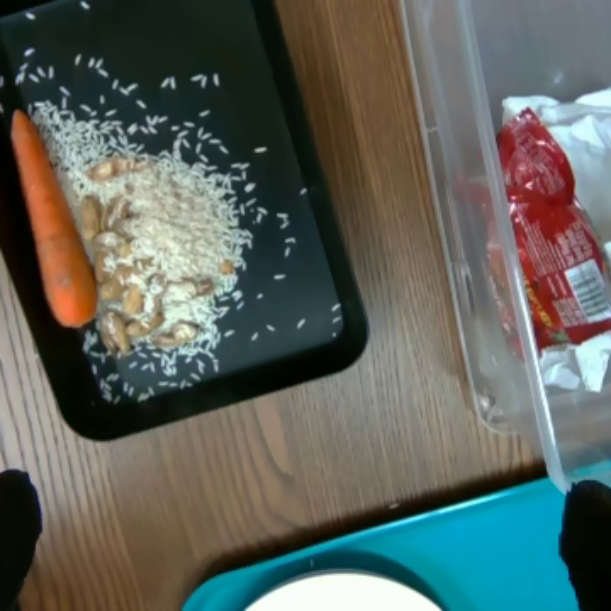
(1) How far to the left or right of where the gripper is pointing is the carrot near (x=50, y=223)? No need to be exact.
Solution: 15cm left to line up with the carrot near (x=50, y=223).
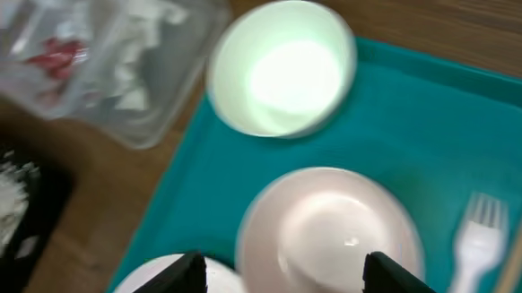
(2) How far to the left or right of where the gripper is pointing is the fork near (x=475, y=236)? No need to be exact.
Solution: 14cm right to line up with the fork near (x=475, y=236).
